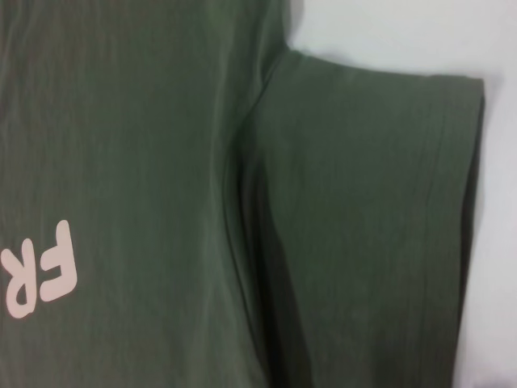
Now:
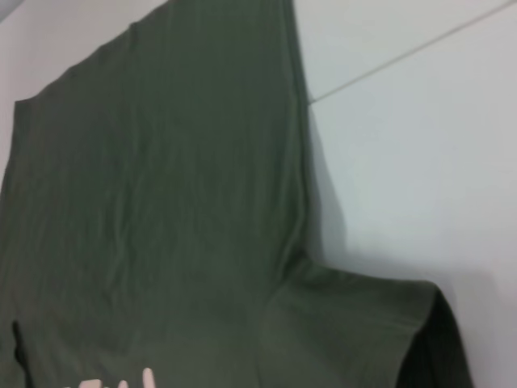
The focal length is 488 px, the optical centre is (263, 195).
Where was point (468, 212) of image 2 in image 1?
out of view
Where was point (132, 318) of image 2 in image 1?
[32, 160]
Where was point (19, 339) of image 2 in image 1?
out of view
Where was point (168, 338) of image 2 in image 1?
[82, 181]
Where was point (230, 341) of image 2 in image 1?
[168, 178]
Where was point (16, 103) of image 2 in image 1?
out of view
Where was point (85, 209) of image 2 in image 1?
out of view
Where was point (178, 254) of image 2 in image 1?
[85, 68]
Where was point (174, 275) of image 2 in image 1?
[83, 97]
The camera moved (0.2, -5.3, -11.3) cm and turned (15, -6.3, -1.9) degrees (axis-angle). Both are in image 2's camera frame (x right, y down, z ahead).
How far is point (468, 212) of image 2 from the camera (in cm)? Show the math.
In image 1: out of view, so can't triangulate
Depth by eye ~ 31.1 cm
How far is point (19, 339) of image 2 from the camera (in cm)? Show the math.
In image 1: out of view, so can't triangulate
Depth by eye ~ 55.8 cm
